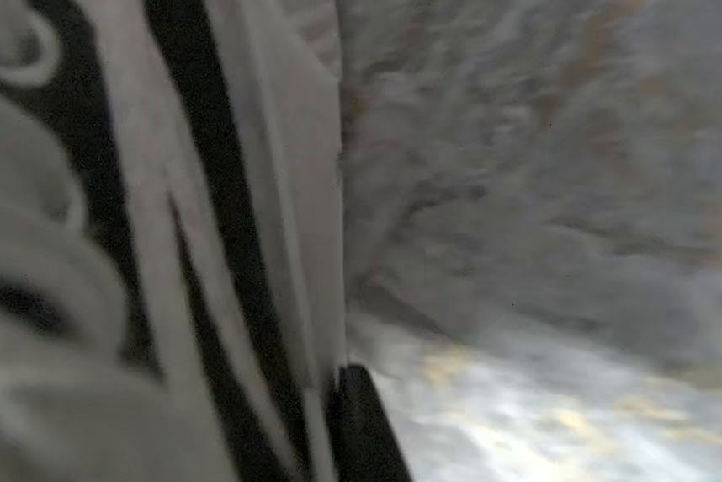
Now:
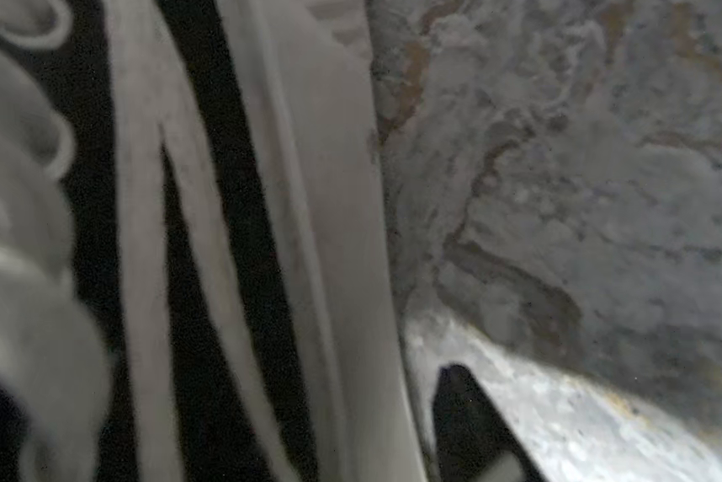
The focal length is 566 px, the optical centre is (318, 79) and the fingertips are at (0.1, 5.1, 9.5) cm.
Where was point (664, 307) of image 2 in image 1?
[541, 363]
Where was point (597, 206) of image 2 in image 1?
[499, 269]
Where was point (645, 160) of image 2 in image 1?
[548, 237]
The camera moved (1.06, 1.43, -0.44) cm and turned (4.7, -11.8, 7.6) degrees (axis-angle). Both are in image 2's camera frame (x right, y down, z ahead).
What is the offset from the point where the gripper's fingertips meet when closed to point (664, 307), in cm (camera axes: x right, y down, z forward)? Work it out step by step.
Match in image 1: (541, 363)
Lens distortion: small
With the camera's turn undone = (541, 363) rotated by (-4.7, 11.8, -7.6) degrees = (753, 417)
Parallax in y = 417 - 307 = 110 px
Pixels from centre = 417 - 79 = 338 px
Depth = (focal length * move down - pixels from centre * move ahead) / parallax = (566 * 1.43 - 338 * (-0.44)) / 110 = (809.38 - (-148.72)) / 110 = 958.1 / 110 = 8.7 cm
Right of the camera: about 5.3 cm
Down from the camera: about 3.3 cm
From the fingertips = (right, down, depth) - fingertips = (5.3, 3.3, 8.7) - (0.1, 5.1, 9.5) = (5.2, -1.8, -0.8) cm
Between the fingers? no
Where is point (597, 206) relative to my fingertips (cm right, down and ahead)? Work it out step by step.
Match in image 1: (499, 269)
Lens distortion: small
With the camera's turn undone = (499, 269) rotated by (-4.7, 11.8, -7.6) degrees = (678, 307)
Parallax in y = 307 - 206 = 101 px
Pixels from centre = 307 - 79 = 228 px
Depth = (focal length * move down - pixels from centre * move ahead) / parallax = (566 * 1.43 - 228 * (-0.44)) / 101 = (809.38 - (-100.32)) / 101 = 909.7 / 101 = 9.0 cm
Right of the camera = (x - centre x) * depth / focal length = (597 - 318) * 9.0 / 566 = 4.4 cm
Down from the camera = (y - centre y) * depth / focal length = (206 - 79) * 9.0 / 566 = 2.0 cm
From the fingertips = (right, down, depth) - fingertips = (4.4, 2.0, 9.0) - (0.1, 5.1, 9.5) = (4.3, -3.1, -0.5) cm
Between the fingers? no
